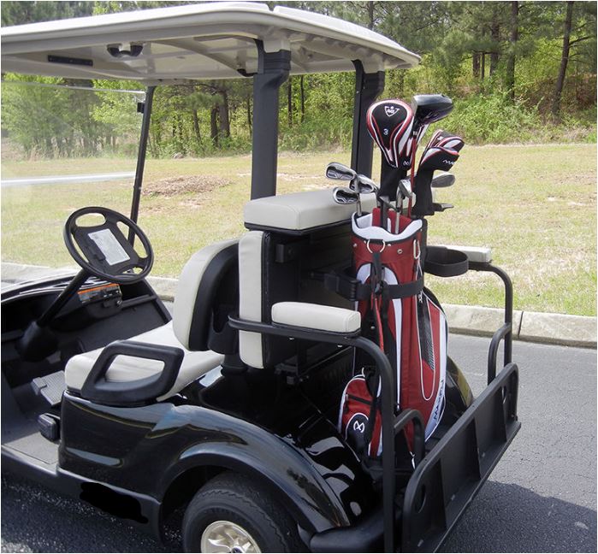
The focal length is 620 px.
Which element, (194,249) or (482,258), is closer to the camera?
(482,258)

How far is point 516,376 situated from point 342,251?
78cm

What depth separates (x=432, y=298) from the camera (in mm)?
2111

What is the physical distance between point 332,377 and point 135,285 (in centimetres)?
138

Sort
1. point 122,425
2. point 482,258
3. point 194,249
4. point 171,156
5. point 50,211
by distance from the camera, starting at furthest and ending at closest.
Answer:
point 194,249
point 171,156
point 50,211
point 482,258
point 122,425

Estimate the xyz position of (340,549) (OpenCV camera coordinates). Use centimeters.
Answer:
(10, 67, 154)

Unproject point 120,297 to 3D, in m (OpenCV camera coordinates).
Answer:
(-0.85, 0.10, 2.97)

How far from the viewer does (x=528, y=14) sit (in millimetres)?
16656

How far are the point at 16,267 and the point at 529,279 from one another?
12.8 ft

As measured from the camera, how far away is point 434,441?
6.45 ft

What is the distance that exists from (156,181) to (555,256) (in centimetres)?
371

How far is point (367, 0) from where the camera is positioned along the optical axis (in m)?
16.8

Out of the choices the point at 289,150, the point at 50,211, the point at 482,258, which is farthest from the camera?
the point at 289,150

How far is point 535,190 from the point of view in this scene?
9.11 m

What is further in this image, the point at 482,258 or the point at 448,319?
the point at 448,319

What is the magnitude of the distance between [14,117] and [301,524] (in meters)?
1.92

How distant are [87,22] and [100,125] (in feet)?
3.95

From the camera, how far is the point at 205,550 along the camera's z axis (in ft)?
5.91

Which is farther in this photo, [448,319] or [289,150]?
[289,150]

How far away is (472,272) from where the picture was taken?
546 centimetres

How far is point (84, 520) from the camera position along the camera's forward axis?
2250 mm

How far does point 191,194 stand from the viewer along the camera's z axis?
8117 millimetres

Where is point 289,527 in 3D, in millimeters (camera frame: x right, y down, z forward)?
(-25, 668, 1650)
